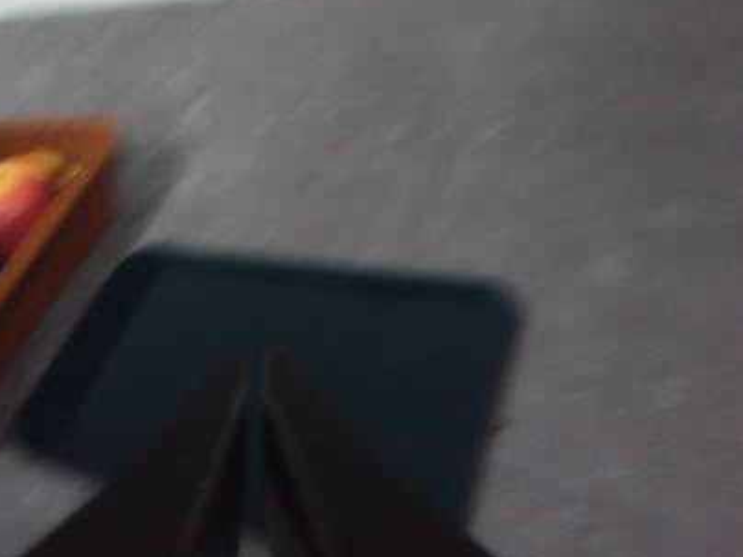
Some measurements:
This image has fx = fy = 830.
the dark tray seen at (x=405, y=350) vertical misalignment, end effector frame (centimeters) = 17 down
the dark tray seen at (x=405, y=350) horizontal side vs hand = right
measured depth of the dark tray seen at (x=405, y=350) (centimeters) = 43
